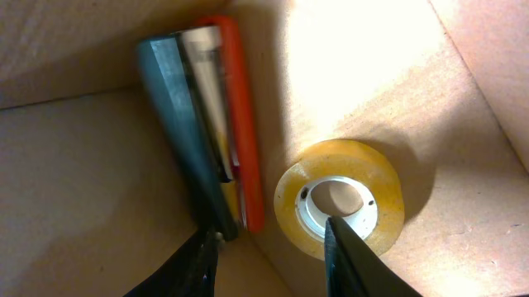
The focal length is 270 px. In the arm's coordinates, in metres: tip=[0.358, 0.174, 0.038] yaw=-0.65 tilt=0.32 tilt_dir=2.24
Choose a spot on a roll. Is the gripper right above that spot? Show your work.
Roll: at (342, 172)
Going straight down, the gripper lands at: (284, 198)
Error right in the picture ~ 0.024 m
Error up in the picture ~ 0.017 m
Picture right, in the arm's axes = (cos(yaw), sin(yaw)) = (cos(-0.65), sin(-0.65)) = (0.796, -0.605)
Picture up, in the arm's axes = (-sin(yaw), cos(yaw)) = (0.605, 0.796)
Move = error right * picture right + error up * picture up = 0.024 * (0.796, -0.605) + 0.017 * (0.605, 0.796) = (0.029, -0.001) m
Target = tip + move = (0.358, 0.174) + (0.029, -0.001) = (0.387, 0.173) m
Length of the move = sqrt(0.029**2 + (-0.001)**2) = 0.029 m
Lined up (within 0.02 m)? 0.029 >= 0.02, so no
